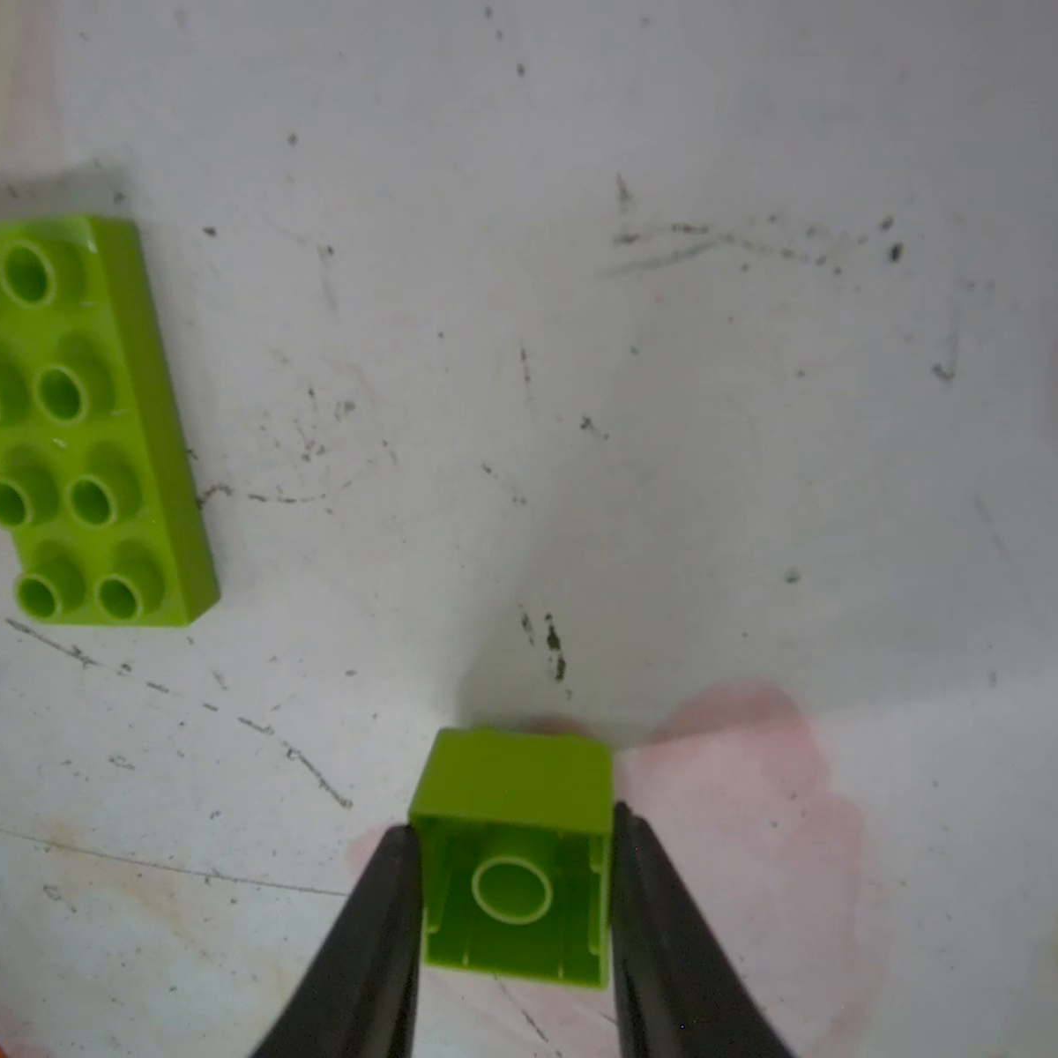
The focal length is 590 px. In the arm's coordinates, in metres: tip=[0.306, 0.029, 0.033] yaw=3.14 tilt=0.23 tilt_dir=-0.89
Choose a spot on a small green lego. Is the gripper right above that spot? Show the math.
Small green lego: pixel (514, 860)
Where the gripper would land: (511, 855)
Offset right in the picture ≈ 0.001 m
Offset up in the picture ≈ 0.000 m
Picture right, in the arm's axes = (cos(yaw), sin(yaw)) = (cos(3.14), sin(3.14)) = (-1.000, 0.002)
Picture up, in the arm's axes = (-sin(yaw), cos(yaw)) = (-0.002, -1.000)
Move = offset right × picture right + offset up × picture up = 0.001 × (-1.000, 0.002) + 0.000 × (-0.002, -1.000) = (-0.001, 0.000) m
Target = tip + move = (0.306, 0.029) + (-0.001, 0.000) = (0.305, 0.029) m
Distance to move = √((-0.001)² + 0.000²) = 0.001 m
Lined up (within 0.02 m)? 0.001 < 0.02, so yes
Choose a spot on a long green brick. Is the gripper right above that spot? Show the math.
Long green brick: pixel (72, 422)
Where the gripper would land: (511, 855)
Offset right in the picture ≈ -0.069 m
Offset up in the picture ≈ 0.062 m
Picture right, in the arm's axes = (cos(yaw), sin(yaw)) = (cos(3.14), sin(3.14)) = (-1.000, 0.002)
Picture up, in the arm's axes = (-sin(yaw), cos(yaw)) = (-0.002, -1.000)
Move = offset right × picture right + offset up × picture up = -0.069 × (-1.000, 0.002) + 0.062 × (-0.002, -1.000) = (0.069, -0.062) m
Target = tip + move = (0.306, 0.029) + (0.069, -0.062) = (0.375, -0.033) m
Distance to move = √(0.069² + (-0.062)²) = 0.093 m
Lined up (within 0.02 m)? 0.093 ≥ 0.02, so no
